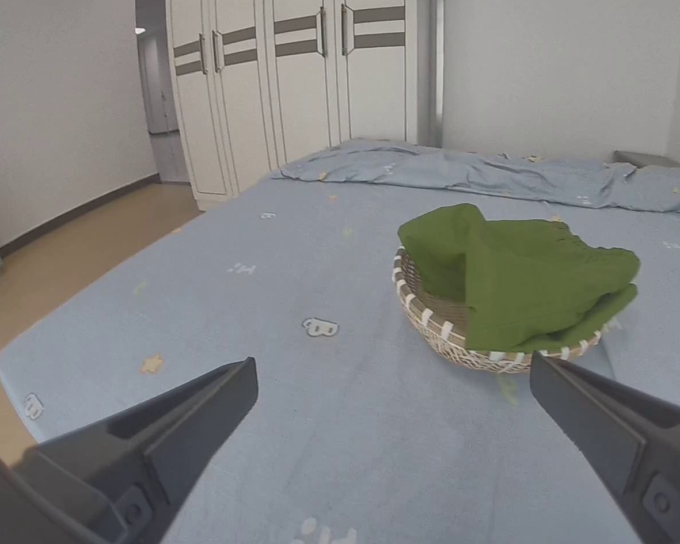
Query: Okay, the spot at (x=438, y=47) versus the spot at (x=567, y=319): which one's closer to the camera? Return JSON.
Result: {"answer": "spot at (x=567, y=319)"}
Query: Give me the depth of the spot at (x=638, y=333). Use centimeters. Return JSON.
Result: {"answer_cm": 29.8}
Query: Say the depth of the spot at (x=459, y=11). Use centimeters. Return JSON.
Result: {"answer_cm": 119.1}
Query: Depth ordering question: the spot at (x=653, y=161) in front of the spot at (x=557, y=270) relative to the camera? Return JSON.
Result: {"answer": false}
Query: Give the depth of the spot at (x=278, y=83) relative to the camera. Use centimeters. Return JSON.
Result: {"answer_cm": 137.2}
